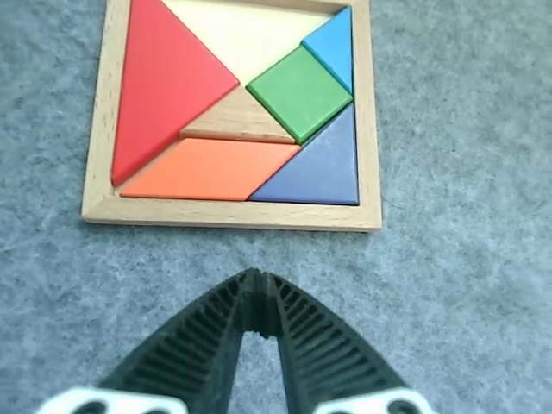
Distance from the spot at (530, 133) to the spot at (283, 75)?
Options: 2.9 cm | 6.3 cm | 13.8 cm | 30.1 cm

13.8 cm

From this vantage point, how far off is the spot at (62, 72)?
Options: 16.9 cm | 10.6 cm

16.9 cm

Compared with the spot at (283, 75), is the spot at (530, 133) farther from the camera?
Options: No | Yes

Yes

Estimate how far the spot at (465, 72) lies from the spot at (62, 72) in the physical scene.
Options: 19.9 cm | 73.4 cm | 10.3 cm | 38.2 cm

19.9 cm

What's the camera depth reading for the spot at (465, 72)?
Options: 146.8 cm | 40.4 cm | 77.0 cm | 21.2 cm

21.2 cm

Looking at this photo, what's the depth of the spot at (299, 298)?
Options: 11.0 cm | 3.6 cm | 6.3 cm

11.0 cm

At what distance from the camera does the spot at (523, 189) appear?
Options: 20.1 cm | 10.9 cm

20.1 cm

